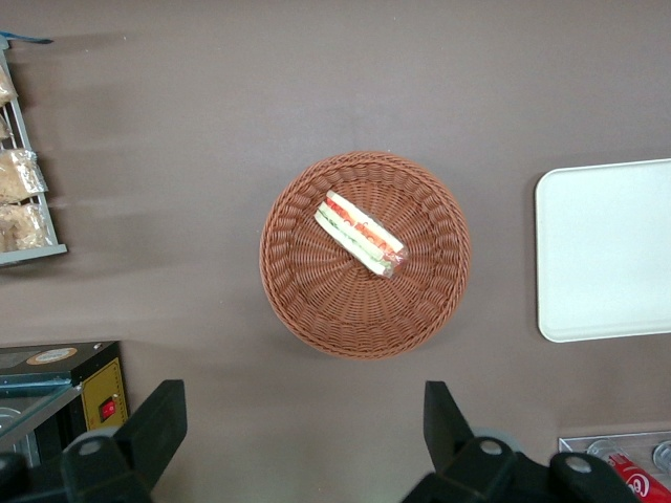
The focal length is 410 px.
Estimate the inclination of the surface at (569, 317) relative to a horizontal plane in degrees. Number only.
1
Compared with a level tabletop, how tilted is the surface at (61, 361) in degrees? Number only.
89
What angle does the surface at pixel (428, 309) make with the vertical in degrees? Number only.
40
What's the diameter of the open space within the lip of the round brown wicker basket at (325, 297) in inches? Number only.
10.8
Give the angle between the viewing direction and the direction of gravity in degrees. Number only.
7
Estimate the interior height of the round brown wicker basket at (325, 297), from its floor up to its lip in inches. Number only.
2.0
